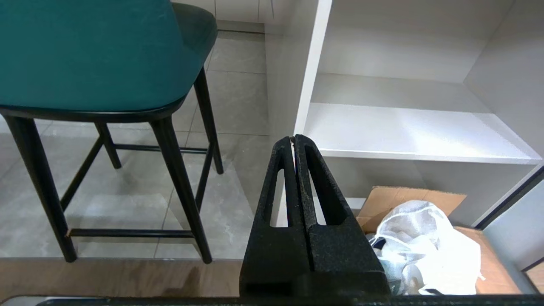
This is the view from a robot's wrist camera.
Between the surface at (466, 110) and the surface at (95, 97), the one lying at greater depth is the surface at (466, 110).
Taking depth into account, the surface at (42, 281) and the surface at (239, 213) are 57.3cm apart.
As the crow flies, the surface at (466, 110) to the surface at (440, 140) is 17.9cm.
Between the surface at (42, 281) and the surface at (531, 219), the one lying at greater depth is the surface at (42, 281).
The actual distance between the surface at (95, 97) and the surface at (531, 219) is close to 93.7cm.
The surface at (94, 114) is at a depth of 44.7cm.
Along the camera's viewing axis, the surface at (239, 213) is 95.7cm out.
